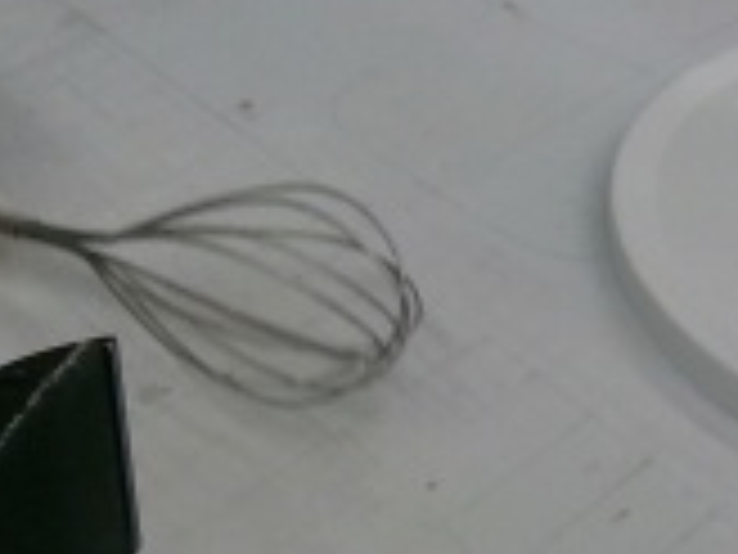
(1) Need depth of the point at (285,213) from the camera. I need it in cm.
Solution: 32.0 cm
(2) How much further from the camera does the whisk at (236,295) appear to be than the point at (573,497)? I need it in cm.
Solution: 7.2 cm
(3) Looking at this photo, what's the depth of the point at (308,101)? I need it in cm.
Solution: 37.3 cm
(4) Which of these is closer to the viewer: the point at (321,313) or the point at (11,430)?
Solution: the point at (11,430)
